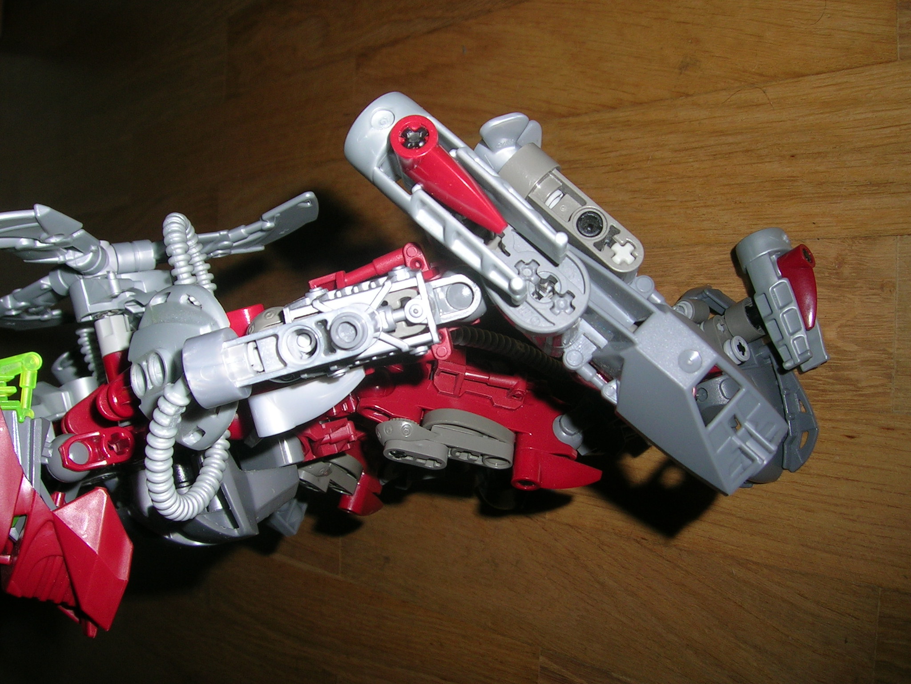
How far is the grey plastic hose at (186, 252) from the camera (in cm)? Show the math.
Endpoints: (179, 212), (203, 287)
Physical size ≈ 2.0 cm
Size in pixels = sqrt((203 - 179)^2 + (287 - 212)^2) = 79 px
Focal length ≈ 920 px
Depth = focal length * physical size / size in pixels = 920 * 2.0 / 79 = 23.3 cm
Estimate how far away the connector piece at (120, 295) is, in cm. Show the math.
Endpoints: (70, 298), (172, 283)
Physical size ≈ 2.6 cm
Size in pixels = sqrt((172 - 70)^2 + (298 - 283)^2) = 103 px
Depth = focal length * physical size / size in pixels = 920 * 2.6 / 103 = 23.2 cm
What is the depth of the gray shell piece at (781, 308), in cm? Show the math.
Endpoints: (764, 228), (816, 367)
Physical size ≈ 4.1 cm
Size in pixels = sqrt((816 - 764)^2 + (367 - 228)^2) = 148 px
Depth = focal length * physical size / size in pixels = 920 * 4.1 / 148 = 25.5 cm
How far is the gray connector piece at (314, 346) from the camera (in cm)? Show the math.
Endpoints: (183, 371), (482, 293)
Physical size ≈ 5.4 cm
Size in pixels = sqrt((482 - 183)^2 + (371 - 293)^2) = 309 px
Depth = focal length * physical size / size in pixels = 920 * 5.4 / 309 = 16.1 cm
